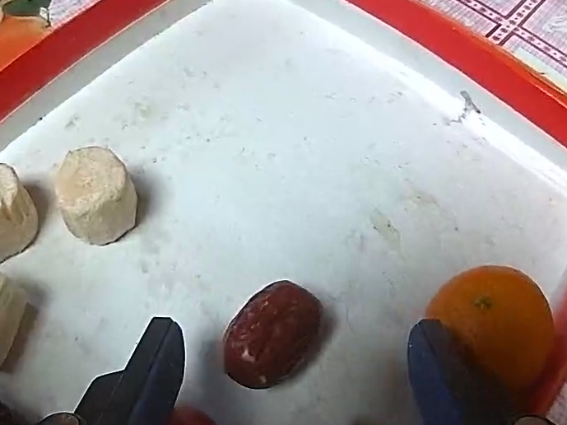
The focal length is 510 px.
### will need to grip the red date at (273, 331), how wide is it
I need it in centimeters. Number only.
3.1

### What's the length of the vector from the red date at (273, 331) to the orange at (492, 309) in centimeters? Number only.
5.6

